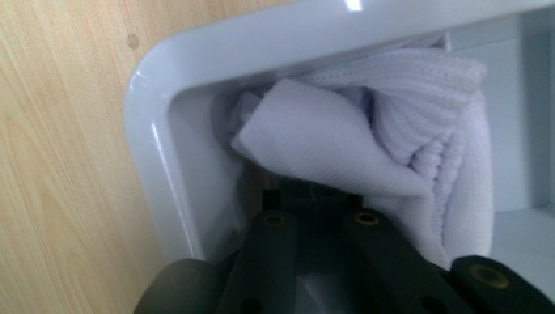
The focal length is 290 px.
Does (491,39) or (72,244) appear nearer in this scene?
(491,39)

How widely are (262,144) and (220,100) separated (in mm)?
15

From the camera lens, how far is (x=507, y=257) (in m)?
0.10

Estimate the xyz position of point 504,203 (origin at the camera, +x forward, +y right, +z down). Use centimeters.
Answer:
(12.3, 9.9, 2.0)

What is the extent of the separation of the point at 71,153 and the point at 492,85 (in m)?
0.20

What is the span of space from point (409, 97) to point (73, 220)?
0.18m

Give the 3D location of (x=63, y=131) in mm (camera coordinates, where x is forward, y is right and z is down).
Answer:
(144, -109, -13)

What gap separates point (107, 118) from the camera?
13.9cm

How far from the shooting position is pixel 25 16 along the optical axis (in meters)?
0.13

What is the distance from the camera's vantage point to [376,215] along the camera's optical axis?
0.07 m

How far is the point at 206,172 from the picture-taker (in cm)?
6.1

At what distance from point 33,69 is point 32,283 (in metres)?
0.13

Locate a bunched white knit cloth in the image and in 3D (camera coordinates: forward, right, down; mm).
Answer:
[393,123], at (63, 26, -7)

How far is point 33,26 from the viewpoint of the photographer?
0.432 feet

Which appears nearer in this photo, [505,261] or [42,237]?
[505,261]

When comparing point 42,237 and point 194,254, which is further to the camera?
point 42,237

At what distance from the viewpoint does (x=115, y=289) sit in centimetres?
16.6

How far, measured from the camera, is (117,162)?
5.69 inches
